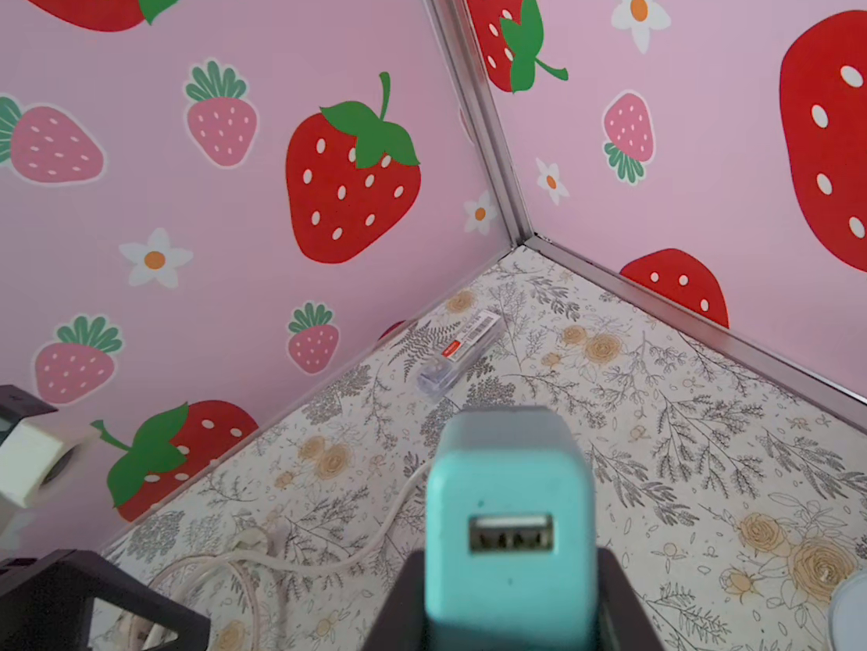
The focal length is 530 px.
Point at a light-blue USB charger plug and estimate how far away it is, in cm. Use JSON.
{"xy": [508, 577], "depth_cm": 7.5}
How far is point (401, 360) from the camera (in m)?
0.641
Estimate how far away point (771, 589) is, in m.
0.350
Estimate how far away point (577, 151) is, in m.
0.599
